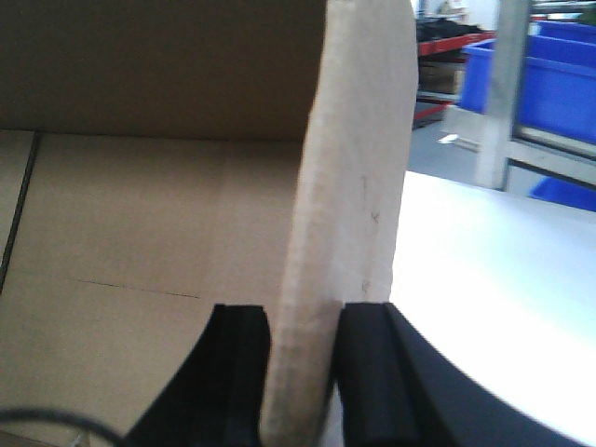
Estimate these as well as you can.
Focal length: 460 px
Question: Need the farther of the spot at 43,278 and the white tabletop at pixel 484,270 from the camera.
Answer: white tabletop at pixel 484,270

Question: Can you tell me which is farther away, the spot at 270,218 or the spot at 260,311?
Answer: spot at 270,218

Question: I want to know how far the spot at 149,382 is from the camera. Report lengths in centimetres. Just the number.
Answer: 35.0

Question: Depth reading at the spot at 477,244 (centimetres)? Just the number.
Answer: 79.1

Question: what is distance of the spot at 375,176 to the camera
Report lengths in centimetres. Just the number.
Answer: 14.3

